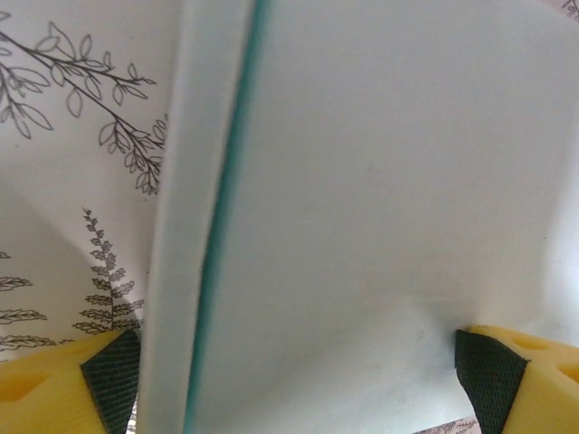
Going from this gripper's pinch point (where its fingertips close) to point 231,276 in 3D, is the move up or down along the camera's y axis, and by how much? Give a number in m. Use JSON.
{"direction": "up", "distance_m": 0.019}

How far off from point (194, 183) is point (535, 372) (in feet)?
0.26

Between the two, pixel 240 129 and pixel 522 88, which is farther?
pixel 522 88

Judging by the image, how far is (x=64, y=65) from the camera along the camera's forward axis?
0.226ft

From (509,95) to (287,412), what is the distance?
0.12m

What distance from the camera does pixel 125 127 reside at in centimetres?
7.7

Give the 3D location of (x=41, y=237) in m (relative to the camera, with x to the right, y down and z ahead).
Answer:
(-0.056, 0.004, 0.078)

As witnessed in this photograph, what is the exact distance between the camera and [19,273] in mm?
79

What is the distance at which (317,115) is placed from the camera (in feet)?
0.29

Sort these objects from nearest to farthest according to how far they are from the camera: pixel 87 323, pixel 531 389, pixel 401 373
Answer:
pixel 531 389, pixel 87 323, pixel 401 373

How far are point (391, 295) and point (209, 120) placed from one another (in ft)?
0.23

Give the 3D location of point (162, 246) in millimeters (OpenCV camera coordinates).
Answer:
(-32, 7, 86)

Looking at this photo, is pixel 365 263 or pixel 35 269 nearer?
pixel 35 269

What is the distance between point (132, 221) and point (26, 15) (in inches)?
1.75

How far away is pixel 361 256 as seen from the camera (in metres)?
0.10

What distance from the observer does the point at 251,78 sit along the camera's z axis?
0.265ft

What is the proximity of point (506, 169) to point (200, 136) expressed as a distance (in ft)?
0.31

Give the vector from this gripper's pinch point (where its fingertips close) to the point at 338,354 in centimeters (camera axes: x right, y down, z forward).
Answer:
(1.2, 0.6, 1.0)

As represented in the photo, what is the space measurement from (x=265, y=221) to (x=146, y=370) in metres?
0.05

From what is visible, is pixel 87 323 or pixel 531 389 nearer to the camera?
pixel 531 389

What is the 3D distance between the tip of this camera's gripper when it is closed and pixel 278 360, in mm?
9

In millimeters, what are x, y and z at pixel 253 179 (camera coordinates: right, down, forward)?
(-10, -9, 87)

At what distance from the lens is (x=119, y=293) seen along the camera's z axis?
9.0cm

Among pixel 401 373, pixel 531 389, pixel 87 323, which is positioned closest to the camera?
pixel 531 389

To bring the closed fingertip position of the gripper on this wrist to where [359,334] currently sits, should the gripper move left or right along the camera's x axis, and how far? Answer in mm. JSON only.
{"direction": "right", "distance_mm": 18}

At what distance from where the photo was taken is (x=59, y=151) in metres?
0.07

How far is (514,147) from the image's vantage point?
112 mm
